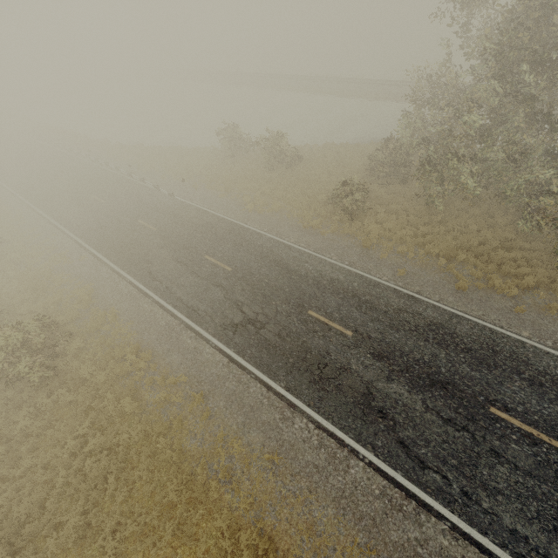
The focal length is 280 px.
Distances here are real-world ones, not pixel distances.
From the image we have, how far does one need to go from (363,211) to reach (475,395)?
40.3ft

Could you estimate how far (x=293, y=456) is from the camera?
9.41 meters

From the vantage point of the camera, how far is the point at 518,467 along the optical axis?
834 cm

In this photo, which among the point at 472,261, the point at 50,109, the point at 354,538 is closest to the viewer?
the point at 354,538

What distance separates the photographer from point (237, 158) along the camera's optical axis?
86.3 ft

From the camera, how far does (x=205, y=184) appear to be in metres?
23.6

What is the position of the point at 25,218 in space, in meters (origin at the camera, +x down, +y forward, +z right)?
(-4.99, 22.97, -20.85)

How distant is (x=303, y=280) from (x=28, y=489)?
13.1 metres

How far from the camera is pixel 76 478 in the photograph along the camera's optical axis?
32.0ft

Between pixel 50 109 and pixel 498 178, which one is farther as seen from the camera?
pixel 50 109

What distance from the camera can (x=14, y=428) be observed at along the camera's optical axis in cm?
1087

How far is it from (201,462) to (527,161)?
18.0m

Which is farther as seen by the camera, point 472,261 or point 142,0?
point 142,0

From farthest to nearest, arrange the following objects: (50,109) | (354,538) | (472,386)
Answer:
(50,109), (472,386), (354,538)

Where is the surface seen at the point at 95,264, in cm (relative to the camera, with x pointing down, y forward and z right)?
(-91, 1772, -1166)

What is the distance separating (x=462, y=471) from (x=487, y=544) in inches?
63.4

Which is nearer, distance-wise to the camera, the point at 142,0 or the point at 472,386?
the point at 472,386

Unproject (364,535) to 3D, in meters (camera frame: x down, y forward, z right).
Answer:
(7.28, 7.91, 2.43)

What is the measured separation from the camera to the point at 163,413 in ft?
35.8

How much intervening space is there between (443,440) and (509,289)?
7954 mm
